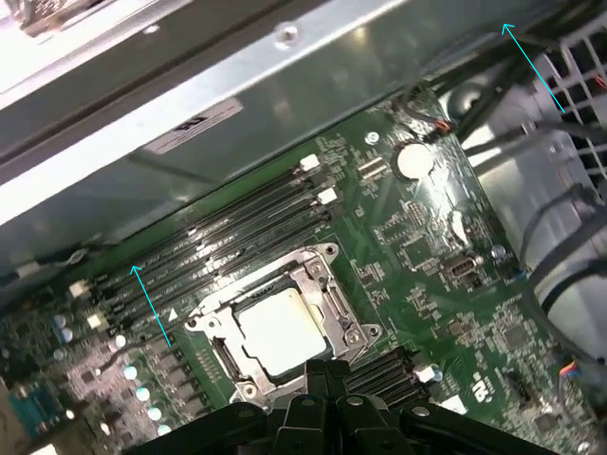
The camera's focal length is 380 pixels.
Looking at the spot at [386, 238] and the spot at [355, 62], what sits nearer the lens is the spot at [355, 62].
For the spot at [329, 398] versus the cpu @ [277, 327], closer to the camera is the spot at [329, 398].
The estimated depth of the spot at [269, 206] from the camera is 0.221 m.
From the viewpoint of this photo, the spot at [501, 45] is 0.231 m away.
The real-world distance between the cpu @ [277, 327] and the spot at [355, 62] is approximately 0.150 m.
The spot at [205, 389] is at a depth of 0.231 m.
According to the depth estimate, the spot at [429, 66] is 0.202 m from the camera.
